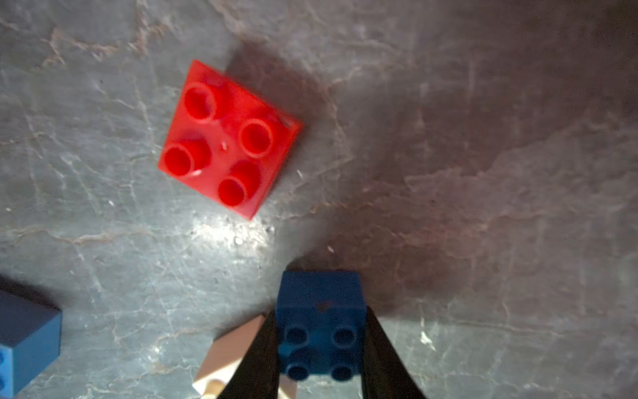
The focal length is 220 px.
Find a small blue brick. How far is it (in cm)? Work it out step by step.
Location: (320, 313)
Endpoints: (277, 326), (365, 326)
Size in pixels = 365 - 277 = 88 px
Real size: about 3.1 cm
Depth = focal length * real size / size in pixels = 220 * 3.1 / 88 = 7.8 cm
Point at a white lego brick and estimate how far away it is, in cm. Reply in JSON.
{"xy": [227, 351], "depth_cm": 9.8}
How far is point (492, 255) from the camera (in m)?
0.091
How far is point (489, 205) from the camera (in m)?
0.085
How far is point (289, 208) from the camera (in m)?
0.089
